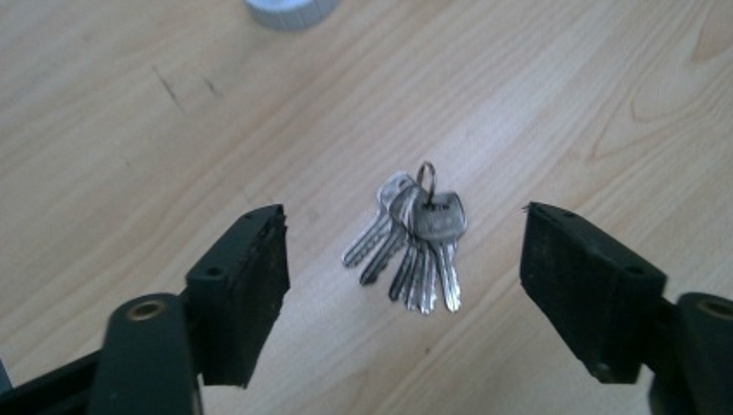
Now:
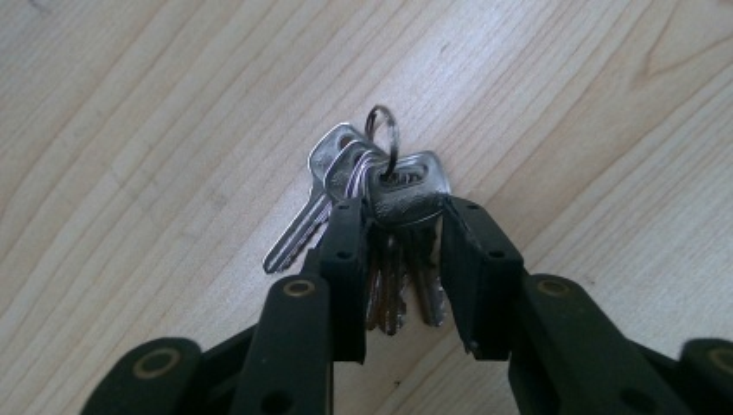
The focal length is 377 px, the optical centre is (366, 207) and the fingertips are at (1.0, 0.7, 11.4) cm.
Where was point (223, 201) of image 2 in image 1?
[317, 217]
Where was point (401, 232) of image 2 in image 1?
[433, 242]
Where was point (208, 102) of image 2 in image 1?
[314, 154]
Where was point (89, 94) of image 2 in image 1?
[237, 144]
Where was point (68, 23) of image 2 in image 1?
[232, 102]
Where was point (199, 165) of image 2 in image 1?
[304, 192]
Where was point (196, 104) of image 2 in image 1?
[306, 155]
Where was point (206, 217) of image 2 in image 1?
[304, 226]
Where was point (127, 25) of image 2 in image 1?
[269, 106]
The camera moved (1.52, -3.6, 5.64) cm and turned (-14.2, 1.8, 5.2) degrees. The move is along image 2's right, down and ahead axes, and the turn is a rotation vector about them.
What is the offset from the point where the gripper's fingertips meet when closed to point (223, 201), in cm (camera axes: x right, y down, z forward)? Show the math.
Match in image 1: (317, 217)
Lens distortion: small
Corrected for the turn = (317, 217) rotated by (14.2, -1.8, -5.2) degrees = (300, 127)
Shift in x = 300 − 223 = 77 px
Pixels from centre = 300 − 366 = -66 px
Depth = (focal length × move right − pixels from centre × move ahead) / shift = (377 × 1.52 − (-66) × 5.64) / 77 = (573.04 − (-372.24)) / 77 = 945.28 / 77 = 12.3 cm
Right of the camera = (x − centre x) × depth / focal length = (223 − 366) × 12.3 / 377 = -4.7 cm
Down from the camera = (y − centre y) × depth / focal length = (201 − 207) × 12.3 / 377 = -0.2 cm
From the fingertips = (right, down, depth) − fingertips = (-4.7, -0.2, 12.3) − (1.0, 0.7, 11.4) = (-5.7, -0.9, 0.9) cm
Between the fingers? no
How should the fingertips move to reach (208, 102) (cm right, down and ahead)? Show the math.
Match in image 1: (314, 154)
Lens distortion: small
Corrected for the turn = (314, 154) rotated by (14.2, -1.8, -5.2) degrees = (288, 59)
Shift in x = 288 − 208 = 80 px
Pixels from centre = 288 − 366 = -78 px
Depth = (focal length × move right − pixels from centre × move ahead) / shift = (377 × 1.52 − (-78) × 5.64) / 80 = (573.04 − (-439.92)) / 80 = 1012.96 / 80 = 12.7 cm
Right of the camera = (x − centre x) × depth / focal length = (208 − 366) × 12.7 / 377 = -5.3 cm
Down from the camera = (y − centre y) × depth / focal length = (102 − 207) × 12.7 / 377 = -3.5 cm
From the fingertips = (right, down, depth) − fingertips = (-5.3, -3.5, 12.7) − (1.0, 0.7, 11.4) = (-6.3, -4.2, 1.3) cm
Between the fingers? no
